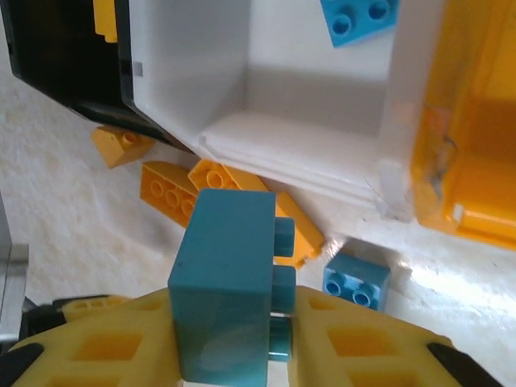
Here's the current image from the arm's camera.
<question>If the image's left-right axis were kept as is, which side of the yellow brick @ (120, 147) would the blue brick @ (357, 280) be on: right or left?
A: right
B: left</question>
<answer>A</answer>
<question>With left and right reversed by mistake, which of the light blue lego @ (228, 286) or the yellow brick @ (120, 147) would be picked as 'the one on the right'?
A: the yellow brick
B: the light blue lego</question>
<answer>A</answer>
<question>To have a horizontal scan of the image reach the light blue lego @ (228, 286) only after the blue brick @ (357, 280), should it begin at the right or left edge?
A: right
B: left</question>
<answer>A</answer>
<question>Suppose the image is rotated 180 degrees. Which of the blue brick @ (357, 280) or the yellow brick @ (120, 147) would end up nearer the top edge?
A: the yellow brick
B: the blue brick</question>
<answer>B</answer>
